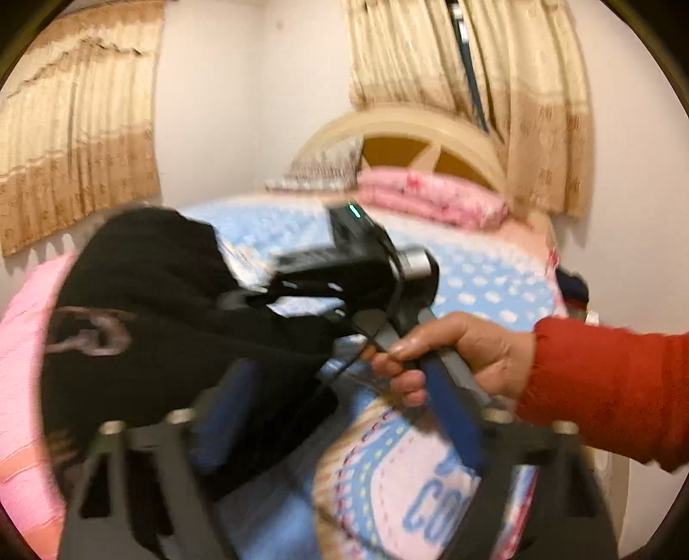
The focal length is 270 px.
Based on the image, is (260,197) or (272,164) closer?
(260,197)

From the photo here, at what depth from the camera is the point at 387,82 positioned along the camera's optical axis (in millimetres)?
1169

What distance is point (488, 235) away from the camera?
849 mm

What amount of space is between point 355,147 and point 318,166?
10.31 inches

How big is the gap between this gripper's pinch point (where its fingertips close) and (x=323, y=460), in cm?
11.2

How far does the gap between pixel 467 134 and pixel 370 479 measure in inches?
56.88

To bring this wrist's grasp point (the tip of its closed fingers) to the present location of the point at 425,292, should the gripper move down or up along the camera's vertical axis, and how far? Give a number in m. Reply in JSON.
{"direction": "up", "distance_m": 0.036}

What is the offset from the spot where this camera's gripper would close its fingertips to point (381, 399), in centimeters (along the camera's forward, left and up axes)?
(11.0, -4.2, -6.9)

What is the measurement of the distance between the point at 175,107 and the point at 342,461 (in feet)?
7.88

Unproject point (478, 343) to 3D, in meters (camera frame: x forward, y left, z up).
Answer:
(0.176, -0.105, -0.037)

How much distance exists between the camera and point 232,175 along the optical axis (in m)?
2.06

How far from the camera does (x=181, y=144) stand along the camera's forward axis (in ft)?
5.21

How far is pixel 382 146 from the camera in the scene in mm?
1374

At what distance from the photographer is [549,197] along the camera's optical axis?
3.237 ft

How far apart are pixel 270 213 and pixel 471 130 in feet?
3.53

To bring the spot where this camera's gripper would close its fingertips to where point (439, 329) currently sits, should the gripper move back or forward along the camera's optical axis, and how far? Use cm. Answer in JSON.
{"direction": "forward", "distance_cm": 5.2}

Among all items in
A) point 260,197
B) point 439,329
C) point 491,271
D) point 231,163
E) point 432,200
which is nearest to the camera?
point 439,329

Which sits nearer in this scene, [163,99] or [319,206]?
[319,206]

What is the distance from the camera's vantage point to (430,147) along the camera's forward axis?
1196 mm

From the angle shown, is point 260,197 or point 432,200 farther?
point 260,197

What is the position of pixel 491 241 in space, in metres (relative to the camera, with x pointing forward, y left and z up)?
(0.789, -0.525, 0.182)

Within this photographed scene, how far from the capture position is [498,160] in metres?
1.01

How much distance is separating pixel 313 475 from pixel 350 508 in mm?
40

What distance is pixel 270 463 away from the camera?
17.2cm

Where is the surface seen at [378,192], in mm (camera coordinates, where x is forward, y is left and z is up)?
(994, -159, 405)

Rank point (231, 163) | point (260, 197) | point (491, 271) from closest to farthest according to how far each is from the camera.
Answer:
point (491, 271) → point (260, 197) → point (231, 163)

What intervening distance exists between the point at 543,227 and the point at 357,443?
4.922ft
